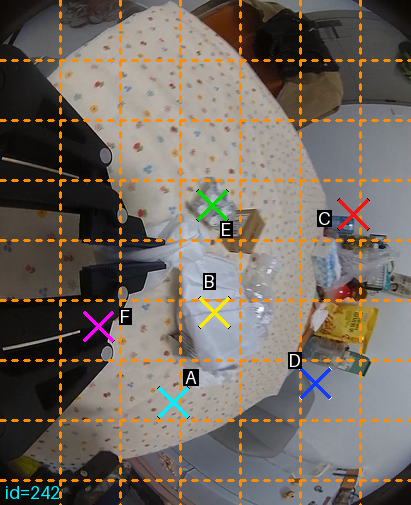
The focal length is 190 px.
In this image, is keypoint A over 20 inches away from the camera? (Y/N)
N.
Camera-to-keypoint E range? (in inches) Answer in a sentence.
I'd estimate 6.9 inches.
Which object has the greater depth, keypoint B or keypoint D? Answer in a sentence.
It's keypoint D.
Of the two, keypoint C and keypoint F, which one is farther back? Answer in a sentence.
It would be keypoint C.
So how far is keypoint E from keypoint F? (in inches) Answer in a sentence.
They're about 5.6 inches apart.
